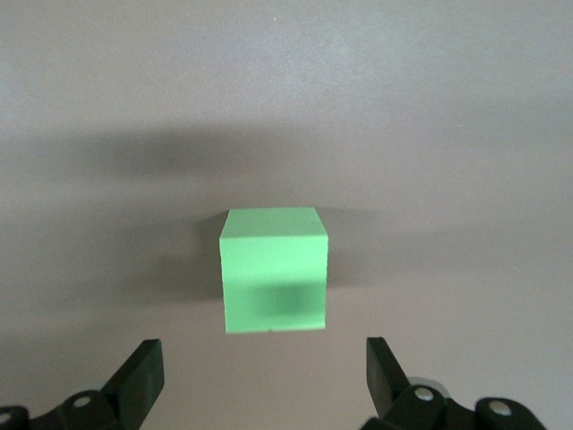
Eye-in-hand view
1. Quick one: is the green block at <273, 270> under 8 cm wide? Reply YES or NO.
YES.
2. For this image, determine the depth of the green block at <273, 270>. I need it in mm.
Roughly 185 mm from the viewpoint.
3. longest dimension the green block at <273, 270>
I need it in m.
I'd say 0.080 m.
